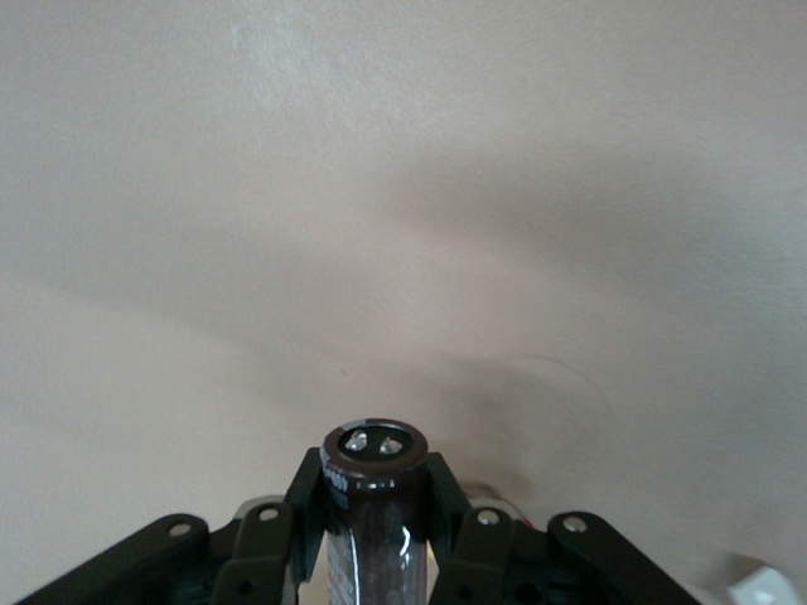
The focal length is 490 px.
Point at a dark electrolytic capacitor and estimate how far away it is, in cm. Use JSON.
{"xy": [373, 459], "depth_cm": 13.3}
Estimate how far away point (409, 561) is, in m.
0.136
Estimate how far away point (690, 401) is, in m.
0.222
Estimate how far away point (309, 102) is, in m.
0.209
